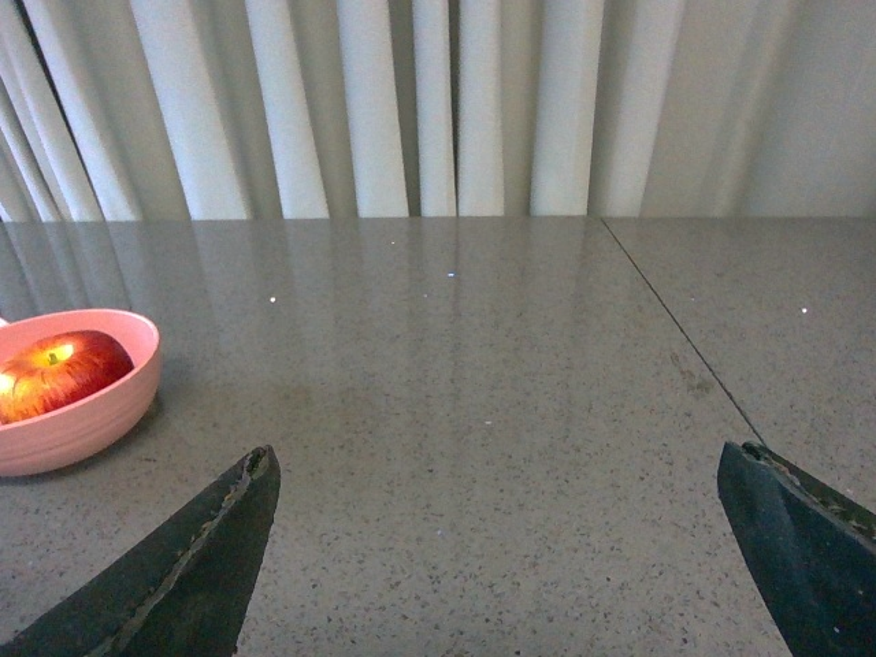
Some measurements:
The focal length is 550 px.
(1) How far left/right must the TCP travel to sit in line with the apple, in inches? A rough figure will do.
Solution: Left by 9 inches.
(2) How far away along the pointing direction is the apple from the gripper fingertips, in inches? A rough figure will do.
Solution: 7 inches.
